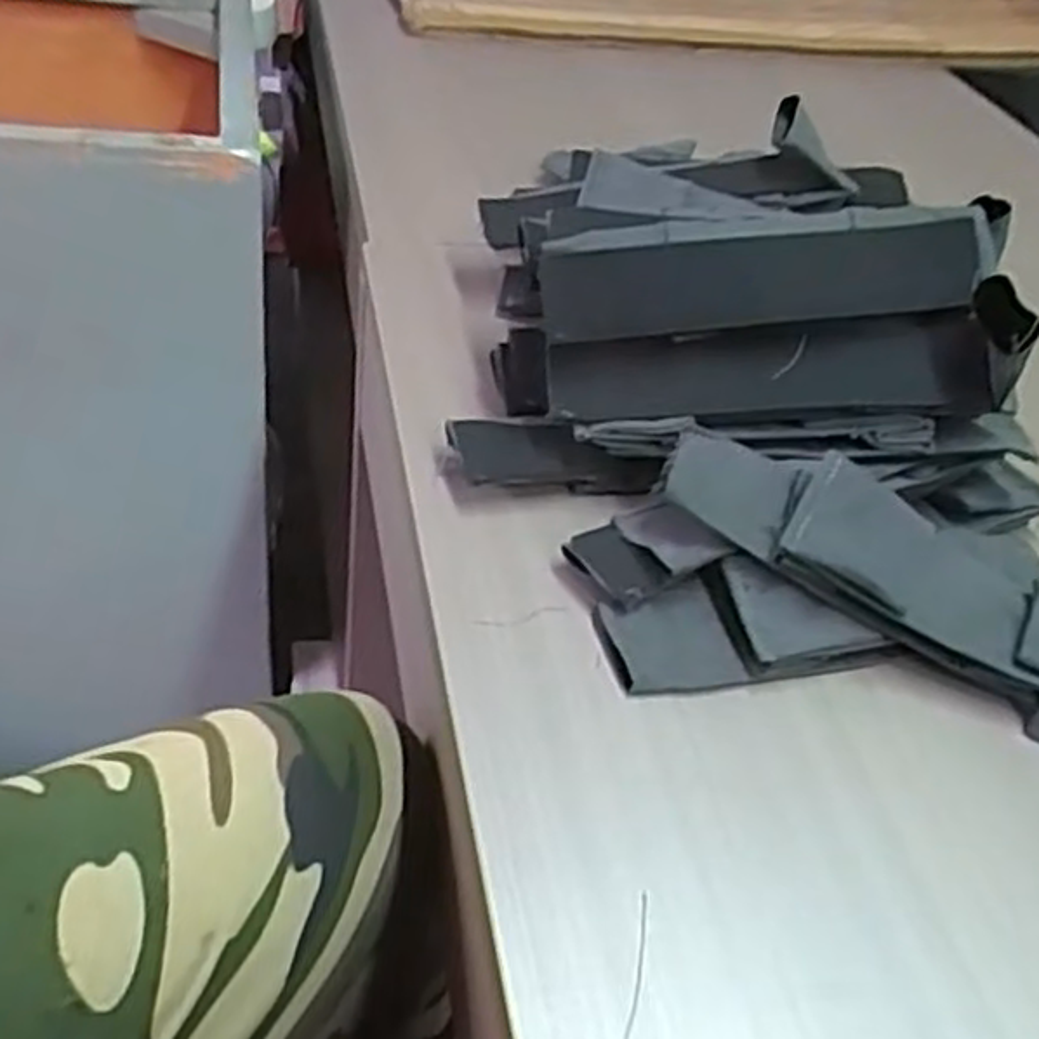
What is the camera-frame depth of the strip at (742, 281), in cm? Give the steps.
Opposite edges: (542, 291), (997, 249)
Physical size parallel to the image plane ~ 19.1 cm
Size in pixels = sqrt((997 - 542)**2 + (291 - 249)**2) = 457 px
Focal length ~ 1100 px
Distance = focal length * physical size / size in pixels = 1100 * 19.1 / 457 = 46.0 cm
